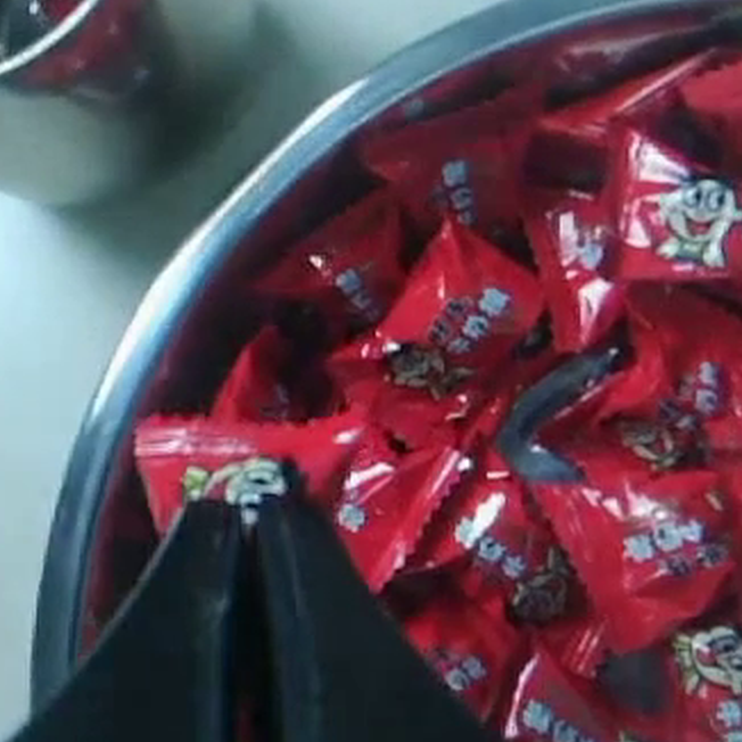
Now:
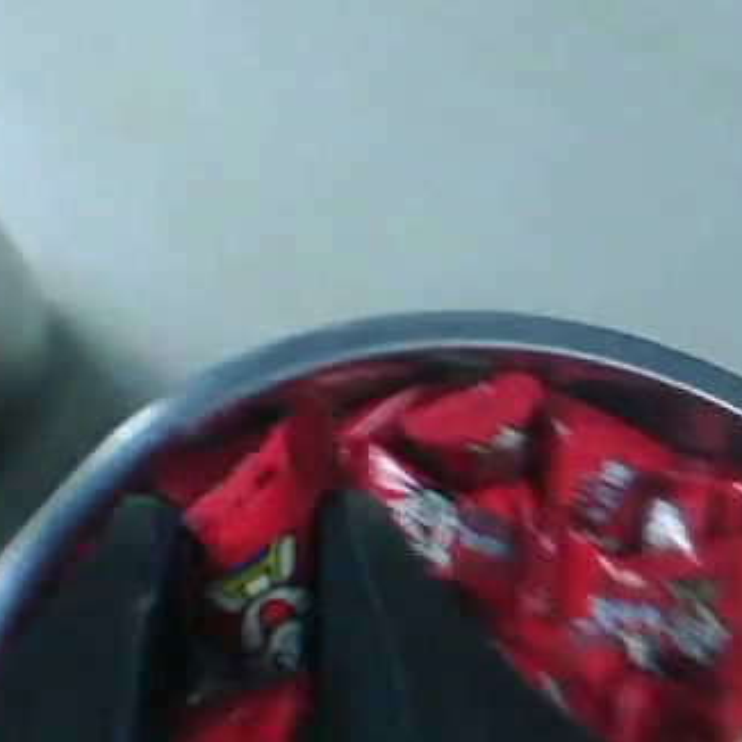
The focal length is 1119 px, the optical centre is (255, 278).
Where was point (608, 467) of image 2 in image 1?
out of view
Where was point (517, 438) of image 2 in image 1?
out of view
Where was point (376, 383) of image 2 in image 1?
[649, 43]
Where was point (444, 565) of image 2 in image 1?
[724, 262]
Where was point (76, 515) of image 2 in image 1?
[275, 194]
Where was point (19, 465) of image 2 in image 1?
[219, 157]
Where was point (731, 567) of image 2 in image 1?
out of view
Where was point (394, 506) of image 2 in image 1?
[662, 193]
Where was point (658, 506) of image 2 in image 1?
out of view
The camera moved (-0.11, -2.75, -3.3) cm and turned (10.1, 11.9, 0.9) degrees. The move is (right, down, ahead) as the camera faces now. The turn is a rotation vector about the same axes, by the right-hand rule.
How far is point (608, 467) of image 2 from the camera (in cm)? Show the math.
Match in image 1: out of view, so can't triangulate
Estimated depth ≈ 23.4 cm
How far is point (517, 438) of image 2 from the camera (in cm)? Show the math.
Match in image 1: out of view, so can't triangulate
Estimated depth ≈ 23.2 cm
